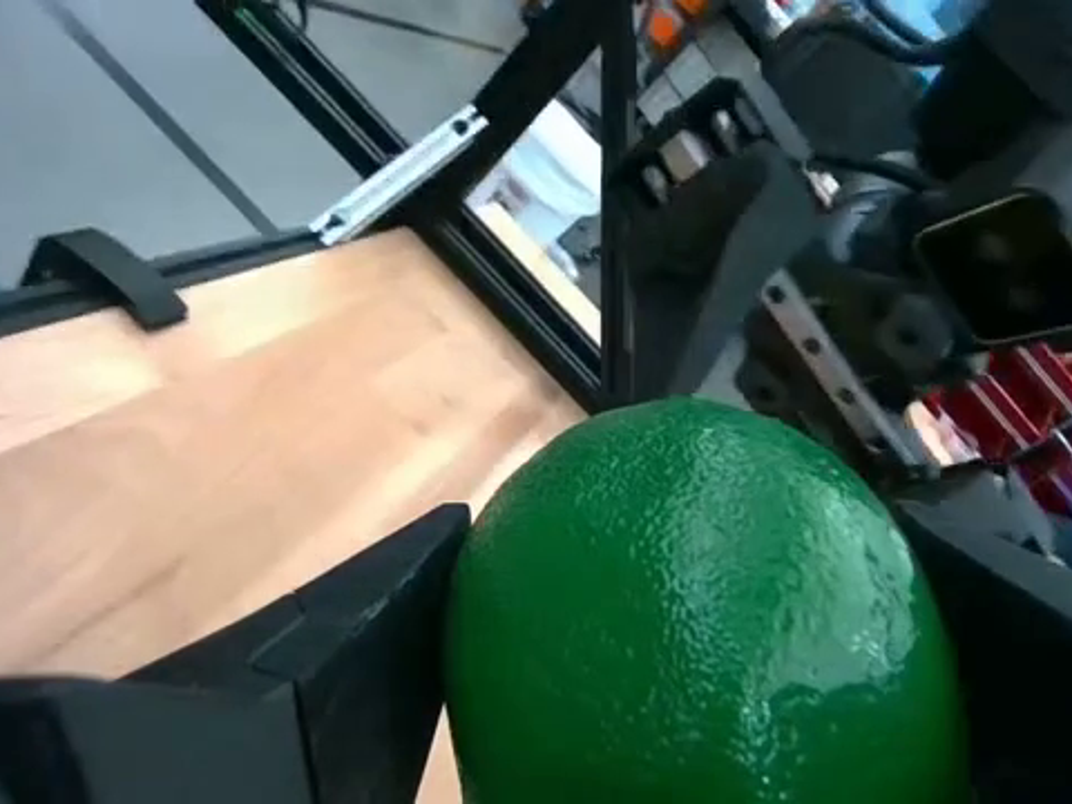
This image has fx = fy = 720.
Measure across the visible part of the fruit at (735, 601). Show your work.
Actual size ≈ 5.5 cm
Opposite edges: (452, 601), (932, 601)
Apparent size = 932 − 452 = 480 px
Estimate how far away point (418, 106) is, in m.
2.70
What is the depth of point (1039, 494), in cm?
390.5
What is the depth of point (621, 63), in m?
0.48
